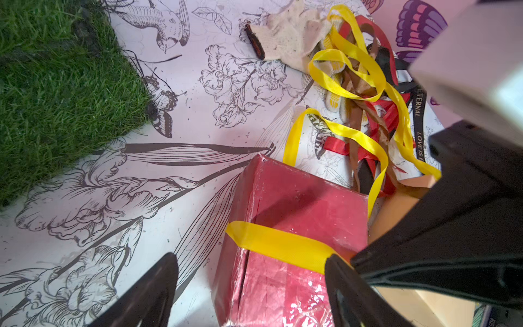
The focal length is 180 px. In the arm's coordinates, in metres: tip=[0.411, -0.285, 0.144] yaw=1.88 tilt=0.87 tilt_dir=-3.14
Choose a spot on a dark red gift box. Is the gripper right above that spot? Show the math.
Dark red gift box: at (265, 292)
Going straight down, the gripper lands at: (214, 245)
Error right in the image ≈ 0.031 m
Error up in the image ≈ -0.028 m
Image right, in the arm's axes = (cos(yaw), sin(yaw)) = (cos(1.88), sin(1.88)) = (-0.304, 0.953)
Image up, in the arm's axes = (-sin(yaw), cos(yaw)) = (-0.953, -0.304)
Move = error right · image right + error up · image up = 0.031 · (-0.304, 0.953) + (-0.028) · (-0.953, -0.304) = (0.017, 0.038) m
Goal = tip + move = (0.411, -0.285) + (0.017, 0.038) = (0.428, -0.247) m
Length of the move = √(0.017² + 0.038²) = 0.042 m
Lined up (within 0.02 m)? 0.042 ≥ 0.02, so no
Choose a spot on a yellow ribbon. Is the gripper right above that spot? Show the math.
Yellow ribbon: at (340, 130)
Going straight down, the gripper lands at: (214, 245)
Error right in the image ≈ 0.204 m
Error up in the image ≈ 0.169 m
Image right, in the arm's axes = (cos(yaw), sin(yaw)) = (cos(1.88), sin(1.88)) = (-0.304, 0.953)
Image up, in the arm's axes = (-sin(yaw), cos(yaw)) = (-0.953, -0.304)
Move = error right · image right + error up · image up = 0.204 · (-0.304, 0.953) + 0.169 · (-0.953, -0.304) = (-0.223, 0.143) m
Goal = tip + move = (0.411, -0.285) + (-0.223, 0.143) = (0.188, -0.142) m
Length of the move = √((-0.223)² + 0.143²) = 0.265 m
Lined up (within 0.02 m)? 0.265 ≥ 0.02, so no
